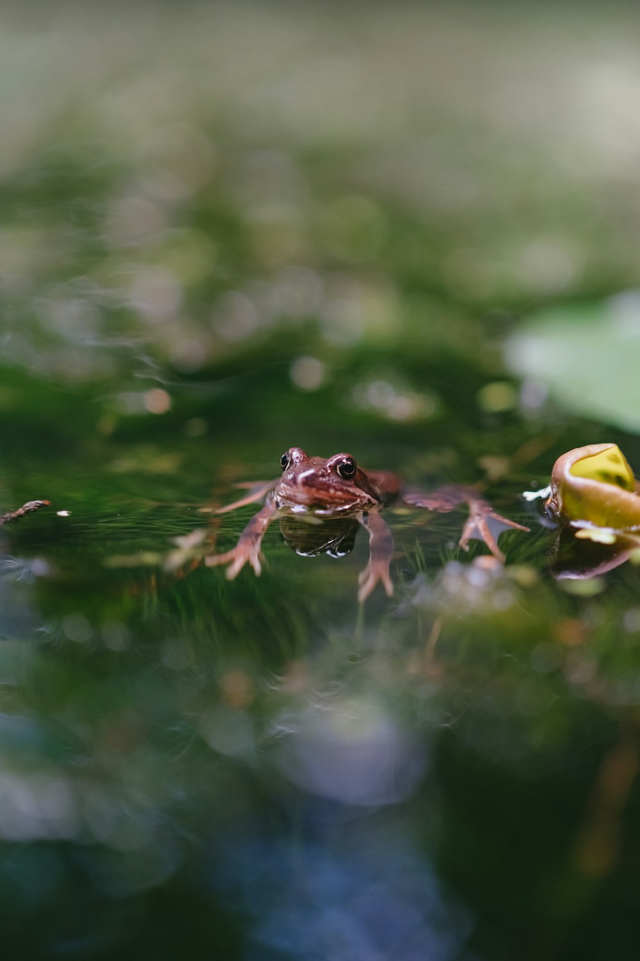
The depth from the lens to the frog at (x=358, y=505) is 0.304 meters.
